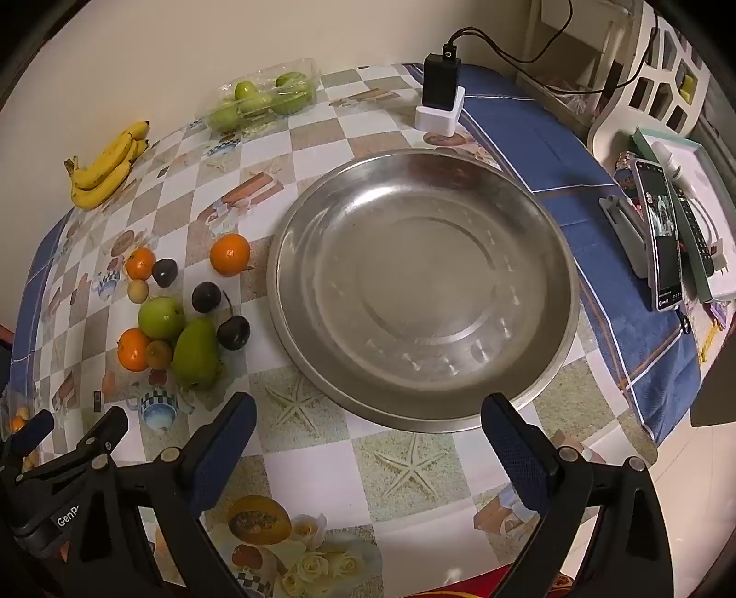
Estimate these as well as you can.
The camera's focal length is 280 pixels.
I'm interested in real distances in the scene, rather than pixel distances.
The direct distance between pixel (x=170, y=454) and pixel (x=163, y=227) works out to 31.7 centimetres.
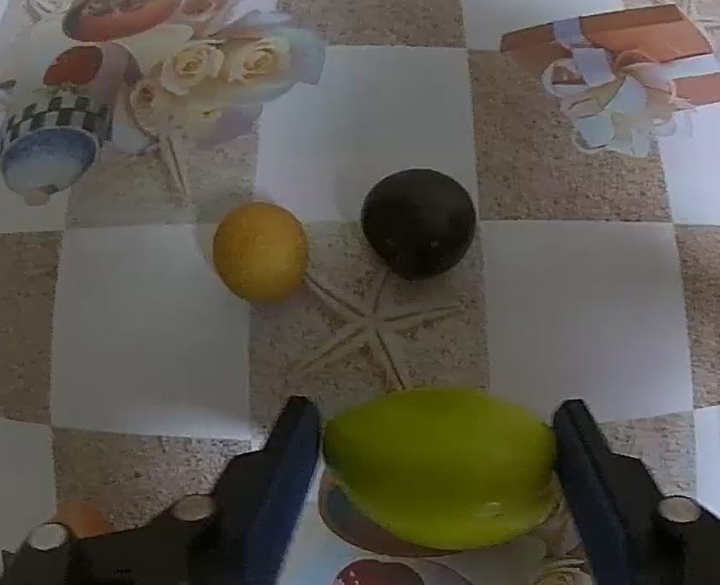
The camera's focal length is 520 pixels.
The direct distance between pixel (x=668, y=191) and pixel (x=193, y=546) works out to 16.7 centimetres.
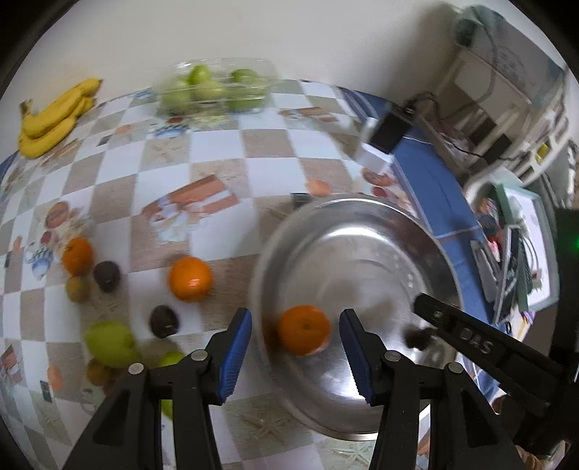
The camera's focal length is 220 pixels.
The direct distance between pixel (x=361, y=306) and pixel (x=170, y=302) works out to 17.7 centimetres.
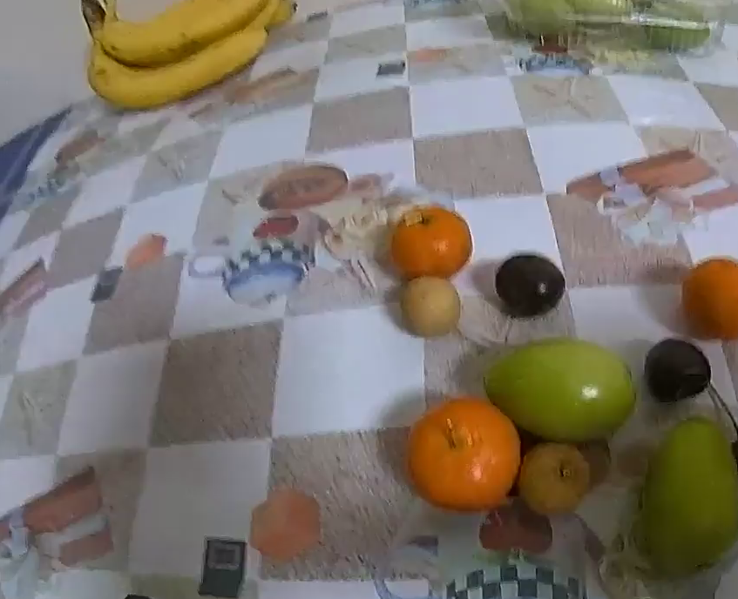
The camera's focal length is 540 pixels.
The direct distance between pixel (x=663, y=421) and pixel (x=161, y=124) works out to 42.3 centimetres.
